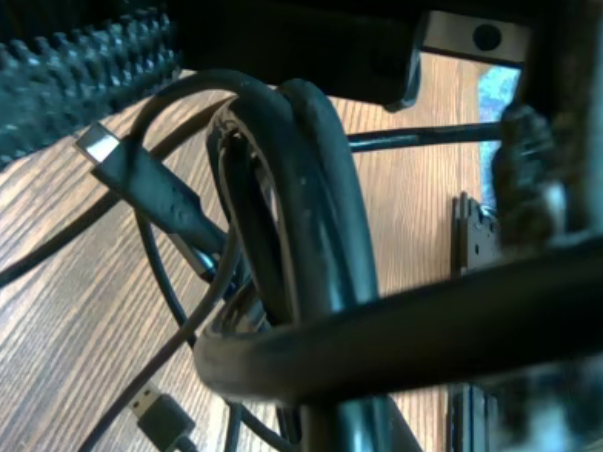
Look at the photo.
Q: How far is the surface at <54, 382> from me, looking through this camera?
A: 267 mm
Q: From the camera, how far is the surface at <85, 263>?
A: 306 mm
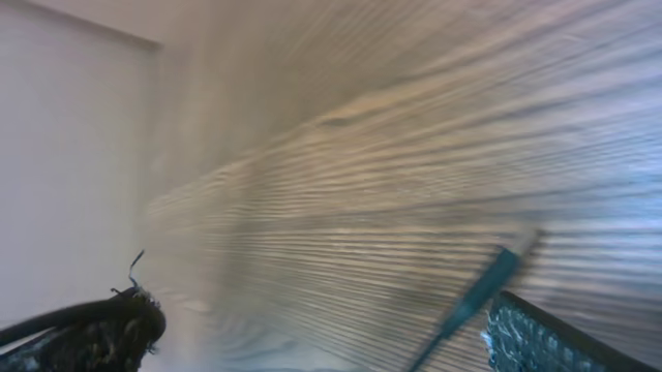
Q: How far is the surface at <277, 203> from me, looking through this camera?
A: 288 mm
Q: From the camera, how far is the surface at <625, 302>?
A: 106 mm
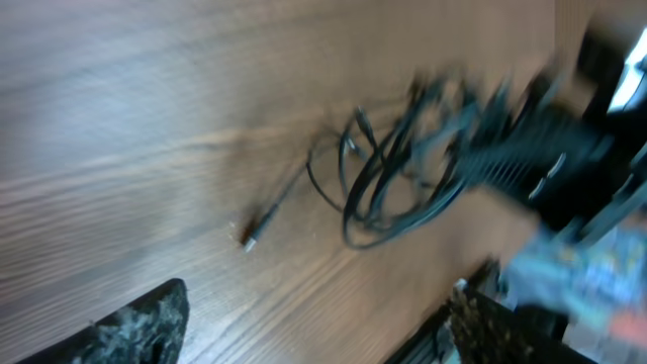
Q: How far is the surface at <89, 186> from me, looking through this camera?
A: 226 mm
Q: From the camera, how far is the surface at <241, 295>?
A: 310 mm
